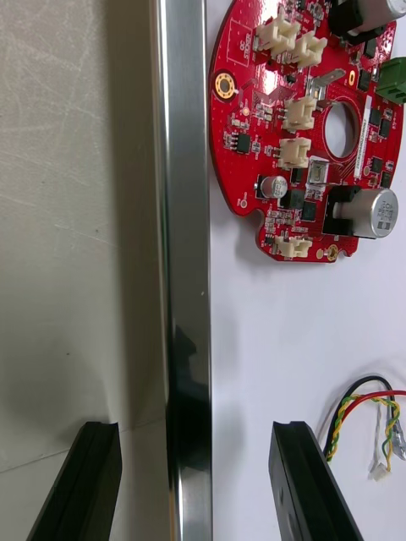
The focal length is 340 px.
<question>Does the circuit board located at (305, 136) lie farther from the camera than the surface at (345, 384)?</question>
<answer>no</answer>
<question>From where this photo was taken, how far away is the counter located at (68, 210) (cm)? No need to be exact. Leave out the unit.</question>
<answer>9</answer>
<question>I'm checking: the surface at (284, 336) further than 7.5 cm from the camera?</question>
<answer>yes</answer>
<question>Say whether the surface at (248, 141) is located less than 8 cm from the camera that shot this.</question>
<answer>no</answer>
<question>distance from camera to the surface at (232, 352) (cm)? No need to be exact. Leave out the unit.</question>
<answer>12</answer>
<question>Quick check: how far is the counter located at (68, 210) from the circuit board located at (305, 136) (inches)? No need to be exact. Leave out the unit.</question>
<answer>3</answer>
